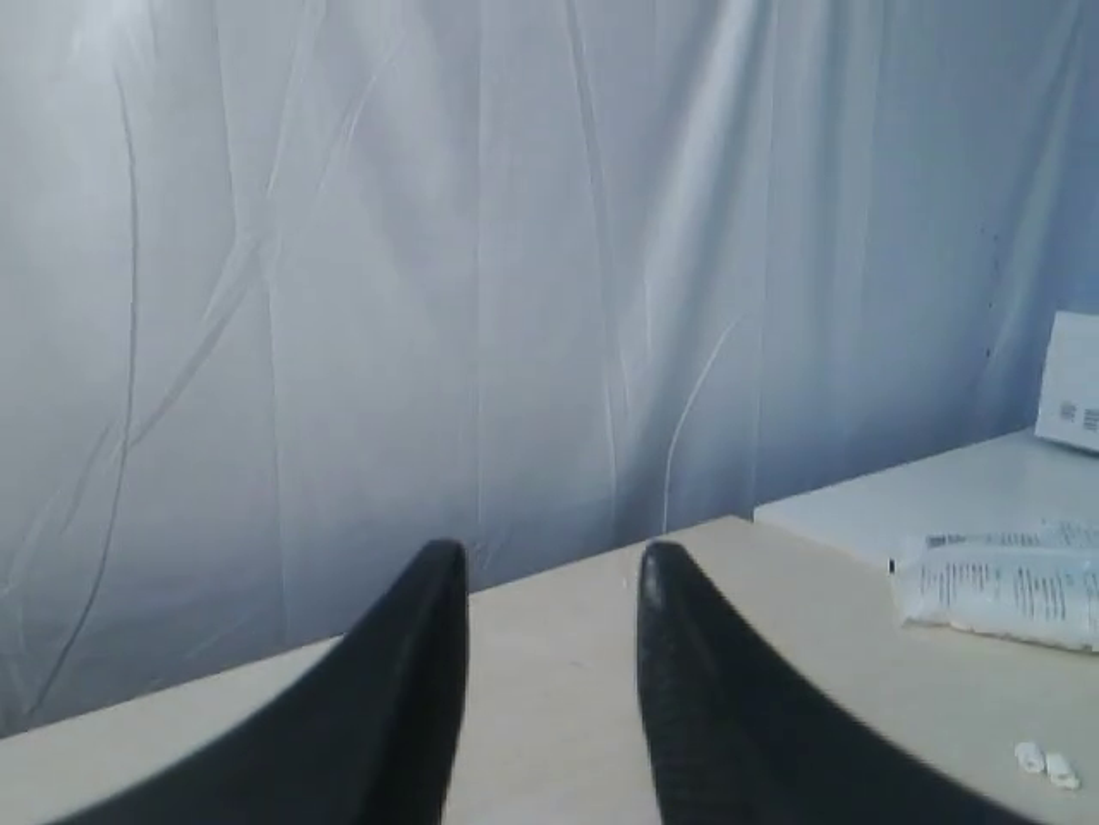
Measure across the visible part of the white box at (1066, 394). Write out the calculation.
Real size: about 21.4 cm
Edge pixels: (1066, 311), (1066, 446)
Apparent size = 446 - 311 = 135 px
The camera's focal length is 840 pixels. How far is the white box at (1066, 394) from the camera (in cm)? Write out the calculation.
Depth = focal length * real size / apparent size = 840 * 21.4 / 135 = 133.2 cm
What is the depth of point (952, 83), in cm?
135.5
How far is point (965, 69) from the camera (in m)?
1.366
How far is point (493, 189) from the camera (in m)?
0.969
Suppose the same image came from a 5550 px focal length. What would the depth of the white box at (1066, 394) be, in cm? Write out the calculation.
Depth = focal length * real size / apparent size = 5550 * 21.4 / 135 = 879.8 cm
